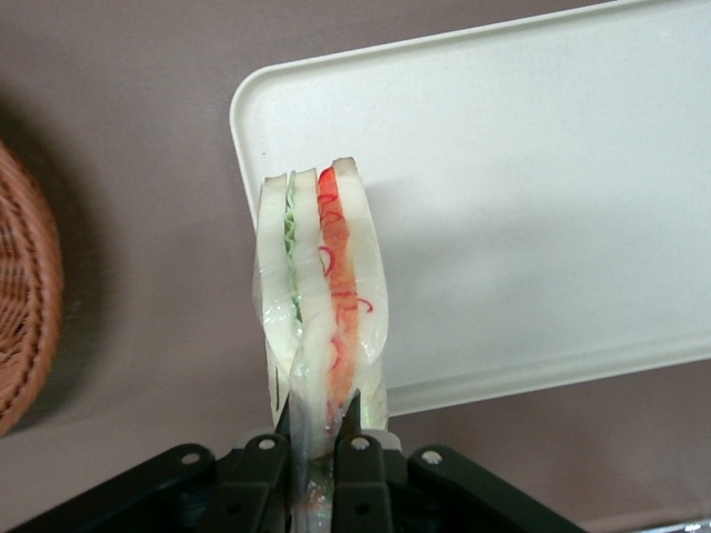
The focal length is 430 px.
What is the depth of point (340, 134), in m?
0.299
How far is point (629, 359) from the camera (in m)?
0.346
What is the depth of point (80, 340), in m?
0.328
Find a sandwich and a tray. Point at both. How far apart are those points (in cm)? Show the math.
Sandwich: pixel (322, 300), depth: about 13.6 cm
Tray: pixel (533, 178), depth: about 31.0 cm
Offset across the image: about 15.8 cm
Depth offset = 31.0 - 13.6 = 17.4 cm
Straight-line distance = sqrt(offset across the image^2 + depth offset^2) = sqrt(15.8^2 + 17.4^2) = 23.5 cm
